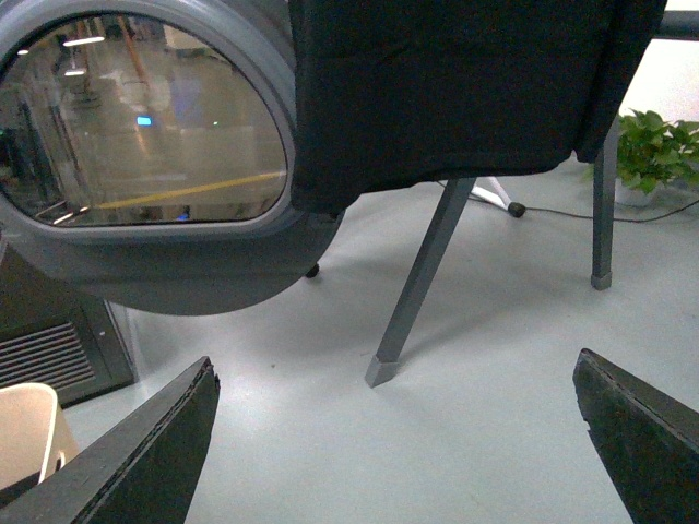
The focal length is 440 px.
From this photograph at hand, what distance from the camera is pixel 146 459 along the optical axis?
0.071m

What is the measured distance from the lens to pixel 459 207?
692 millimetres

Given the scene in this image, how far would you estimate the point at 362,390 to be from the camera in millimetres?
827

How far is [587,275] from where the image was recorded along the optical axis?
1076mm

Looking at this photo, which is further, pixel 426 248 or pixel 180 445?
pixel 426 248

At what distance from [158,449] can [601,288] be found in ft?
3.815

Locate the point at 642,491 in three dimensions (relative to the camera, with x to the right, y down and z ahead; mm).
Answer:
(54, 42, 80)

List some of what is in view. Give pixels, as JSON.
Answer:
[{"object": "dark grey clothes hanger", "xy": [421, 273]}]

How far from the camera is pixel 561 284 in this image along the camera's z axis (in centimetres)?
105.1

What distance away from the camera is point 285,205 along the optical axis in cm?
52.3

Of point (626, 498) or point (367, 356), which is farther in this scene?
point (367, 356)

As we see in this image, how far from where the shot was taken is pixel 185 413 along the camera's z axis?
0.082 metres

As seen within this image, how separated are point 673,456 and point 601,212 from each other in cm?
104.8

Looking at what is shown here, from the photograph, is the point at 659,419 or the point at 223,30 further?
the point at 223,30

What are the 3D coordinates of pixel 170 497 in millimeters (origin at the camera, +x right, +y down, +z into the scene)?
(-33, 42, 79)

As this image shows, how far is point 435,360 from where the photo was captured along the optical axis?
2.851 ft

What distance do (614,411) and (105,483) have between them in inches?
3.58
